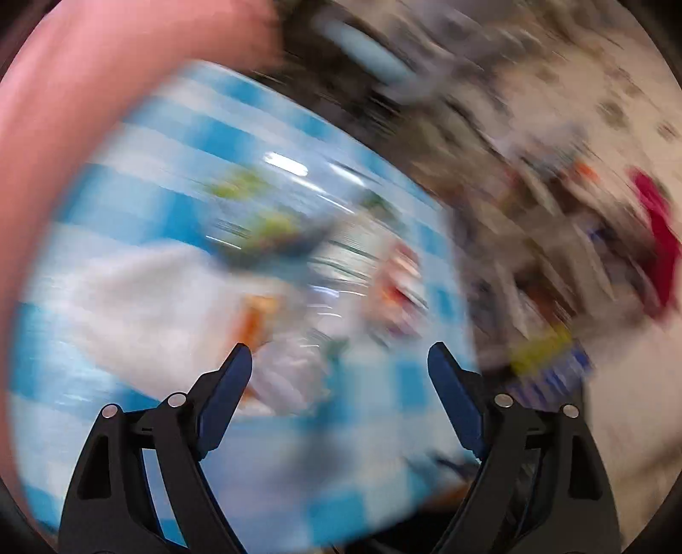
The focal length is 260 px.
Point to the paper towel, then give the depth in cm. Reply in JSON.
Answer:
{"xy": [149, 294], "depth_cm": 13.1}

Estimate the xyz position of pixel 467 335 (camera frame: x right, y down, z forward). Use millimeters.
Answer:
(202, 91, 374)

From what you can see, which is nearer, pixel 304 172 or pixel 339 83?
pixel 304 172

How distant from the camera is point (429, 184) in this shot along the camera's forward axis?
1.049 m

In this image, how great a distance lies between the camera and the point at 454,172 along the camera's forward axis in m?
0.979

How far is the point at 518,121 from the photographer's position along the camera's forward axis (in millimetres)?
1034

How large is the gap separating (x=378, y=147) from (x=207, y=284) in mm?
1437

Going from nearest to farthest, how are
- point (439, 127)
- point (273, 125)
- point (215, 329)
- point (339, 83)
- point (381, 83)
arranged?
point (215, 329) → point (273, 125) → point (381, 83) → point (439, 127) → point (339, 83)

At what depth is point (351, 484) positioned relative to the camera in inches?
6.26

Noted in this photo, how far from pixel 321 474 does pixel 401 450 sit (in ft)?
0.303

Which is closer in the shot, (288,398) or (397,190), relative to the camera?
(288,398)

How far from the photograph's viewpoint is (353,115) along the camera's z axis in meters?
1.389

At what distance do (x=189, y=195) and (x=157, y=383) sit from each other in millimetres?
138

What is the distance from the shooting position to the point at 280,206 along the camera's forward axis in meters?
0.169

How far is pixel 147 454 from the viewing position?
0.089m

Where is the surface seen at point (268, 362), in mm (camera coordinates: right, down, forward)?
(-48, 57, 166)

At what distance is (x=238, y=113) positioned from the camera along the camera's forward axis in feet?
0.793

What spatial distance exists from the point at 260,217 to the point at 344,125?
1004mm
